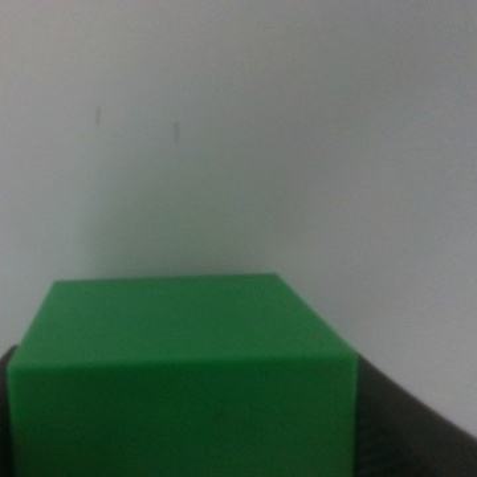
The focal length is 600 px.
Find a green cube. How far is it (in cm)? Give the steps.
Pixel: (183, 375)
Opposite edges: (8, 375), (355, 375)
Size in the image = 355 - 8 = 347 px
True size ~ 5.5 cm
Distance = focal length * true size / size in the image = 600 * 5.5 / 347 = 9.5 cm
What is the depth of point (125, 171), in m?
0.14
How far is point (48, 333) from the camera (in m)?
0.11
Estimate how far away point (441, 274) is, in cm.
15.4
